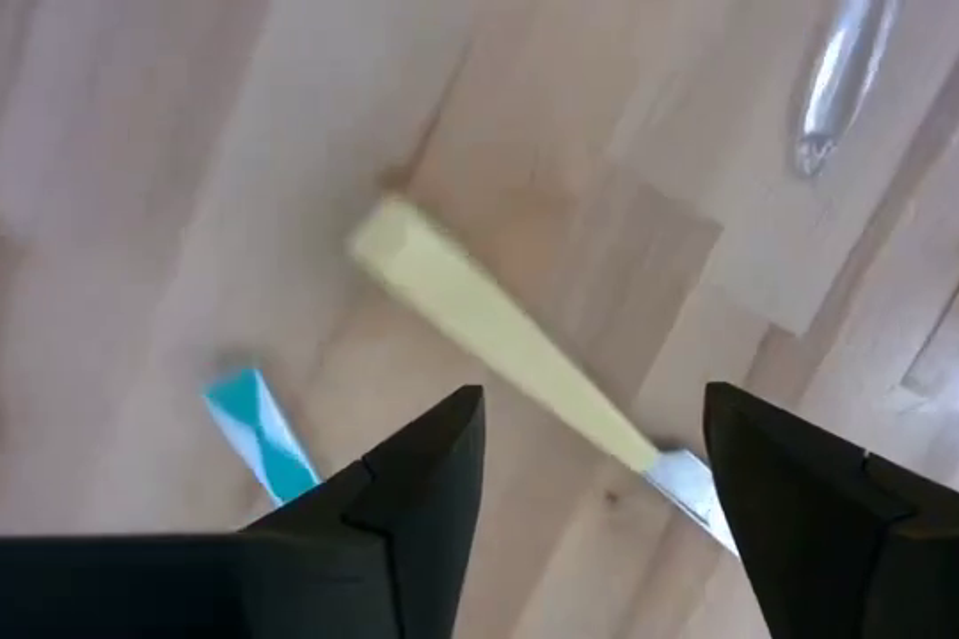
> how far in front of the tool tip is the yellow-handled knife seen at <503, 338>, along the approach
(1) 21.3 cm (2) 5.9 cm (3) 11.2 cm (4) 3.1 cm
(2)
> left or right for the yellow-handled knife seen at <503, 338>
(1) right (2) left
(2)
